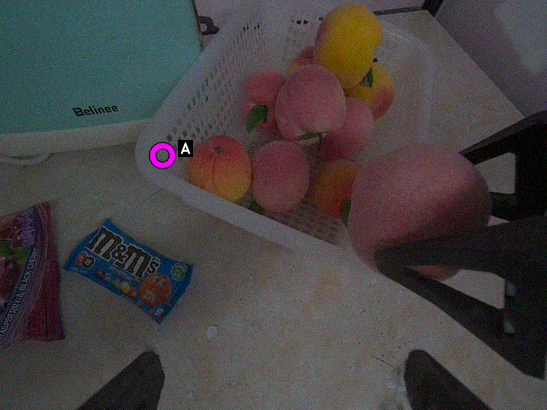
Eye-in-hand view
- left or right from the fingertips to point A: Left
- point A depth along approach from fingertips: 18 centimeters
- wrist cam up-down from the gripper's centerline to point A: 3 centimeters up
